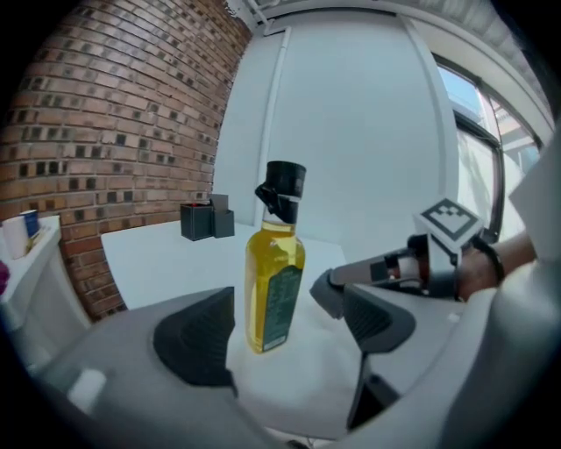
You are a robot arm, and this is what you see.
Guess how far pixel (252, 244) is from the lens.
The camera is 10.3 cm from pixel (252, 244).
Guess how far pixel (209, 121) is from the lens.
The camera is 61.9 cm from pixel (209, 121).
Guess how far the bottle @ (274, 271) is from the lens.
The camera is 9.6 cm from the bottle @ (274, 271).
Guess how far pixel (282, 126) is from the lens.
The camera is 58.4 cm from pixel (282, 126).
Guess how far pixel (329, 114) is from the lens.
The camera is 49.9 cm from pixel (329, 114).
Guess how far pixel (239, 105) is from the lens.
The camera is 64.3 cm from pixel (239, 105).
